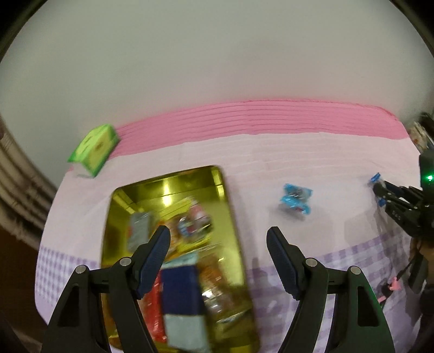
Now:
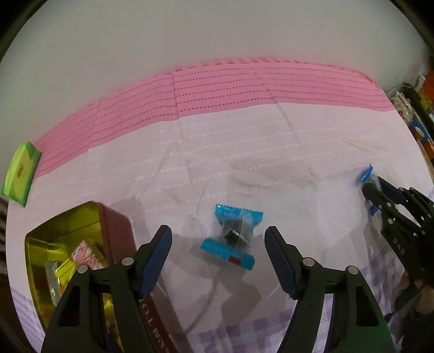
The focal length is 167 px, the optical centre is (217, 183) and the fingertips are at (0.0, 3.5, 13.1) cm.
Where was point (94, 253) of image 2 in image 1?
[199, 204]
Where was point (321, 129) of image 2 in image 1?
[348, 151]
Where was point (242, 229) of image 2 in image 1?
[303, 195]
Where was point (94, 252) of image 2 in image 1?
[199, 203]
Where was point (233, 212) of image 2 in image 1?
[296, 186]
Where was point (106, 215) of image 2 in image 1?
[223, 176]
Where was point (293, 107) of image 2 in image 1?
[331, 135]
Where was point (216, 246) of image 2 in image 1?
[288, 199]
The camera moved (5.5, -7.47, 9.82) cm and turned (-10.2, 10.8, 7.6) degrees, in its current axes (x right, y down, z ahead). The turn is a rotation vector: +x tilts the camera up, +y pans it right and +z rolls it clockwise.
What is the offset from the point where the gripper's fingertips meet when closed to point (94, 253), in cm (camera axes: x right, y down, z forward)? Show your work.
In image 1: (199, 204)
Lens distortion: too large to triangulate
Depth by eye ≈ 12.3 cm
Right of the camera ≈ -12.3 cm
Down from the camera ≈ 6.9 cm
From the fingertips = (right, down, depth) − fingertips = (-12.3, 6.9, 12.3) − (0.0, 3.5, 13.1) = (-12.3, 3.4, -0.8) cm
Between the fingers? no
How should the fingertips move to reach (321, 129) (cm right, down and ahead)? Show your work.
In image 1: (348, 151)
Lens distortion: too large to triangulate
Depth by eye ≈ 20.1 cm
Right of the camera ≈ 15.2 cm
Down from the camera ≈ -7.9 cm
From the fingertips = (right, down, depth) − fingertips = (15.2, -7.9, 20.1) − (0.0, 3.5, 13.1) = (15.2, -11.4, 7.0) cm
Between the fingers? no
